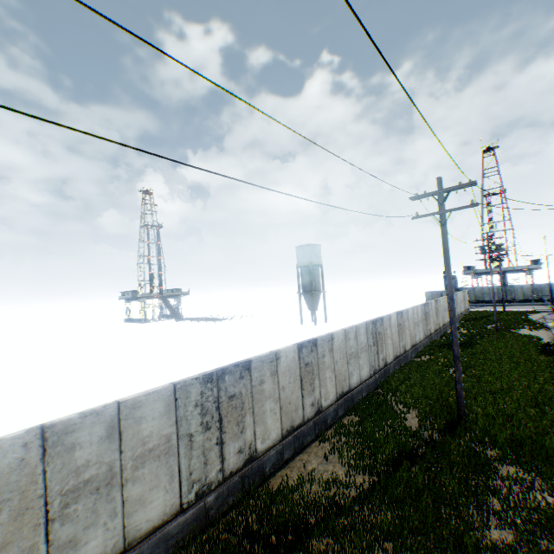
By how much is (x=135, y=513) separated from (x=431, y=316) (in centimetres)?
2628

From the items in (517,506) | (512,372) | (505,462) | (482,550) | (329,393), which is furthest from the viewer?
(512,372)

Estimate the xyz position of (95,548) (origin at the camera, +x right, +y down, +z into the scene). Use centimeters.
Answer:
(-341, 510, 521)

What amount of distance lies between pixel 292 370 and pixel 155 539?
557 cm

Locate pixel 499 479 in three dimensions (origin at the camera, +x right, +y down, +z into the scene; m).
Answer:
(6.31, 5.72, 7.84)

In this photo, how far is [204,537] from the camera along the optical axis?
21.1 ft

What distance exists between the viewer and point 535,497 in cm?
713

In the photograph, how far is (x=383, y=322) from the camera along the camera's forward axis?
16.7 m

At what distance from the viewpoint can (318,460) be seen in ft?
31.0

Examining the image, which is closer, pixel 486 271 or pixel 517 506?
pixel 517 506

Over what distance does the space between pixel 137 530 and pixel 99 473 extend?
161cm

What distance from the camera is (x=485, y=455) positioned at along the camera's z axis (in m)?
8.43

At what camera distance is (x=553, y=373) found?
15180mm

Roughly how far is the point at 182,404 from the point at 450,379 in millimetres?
14859

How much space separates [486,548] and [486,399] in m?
8.45

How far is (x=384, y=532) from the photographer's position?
6.32m

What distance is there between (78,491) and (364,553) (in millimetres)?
5984

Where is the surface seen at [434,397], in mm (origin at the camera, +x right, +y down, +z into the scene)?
(7599, 5841, 13398)

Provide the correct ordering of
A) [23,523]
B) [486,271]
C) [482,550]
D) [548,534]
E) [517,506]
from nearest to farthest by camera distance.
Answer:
[23,523], [482,550], [548,534], [517,506], [486,271]

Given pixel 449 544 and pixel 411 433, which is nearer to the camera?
pixel 449 544

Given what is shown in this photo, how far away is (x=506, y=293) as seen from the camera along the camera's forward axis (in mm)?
52938

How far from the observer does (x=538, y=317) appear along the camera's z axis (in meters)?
35.4

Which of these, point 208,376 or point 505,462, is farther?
point 505,462
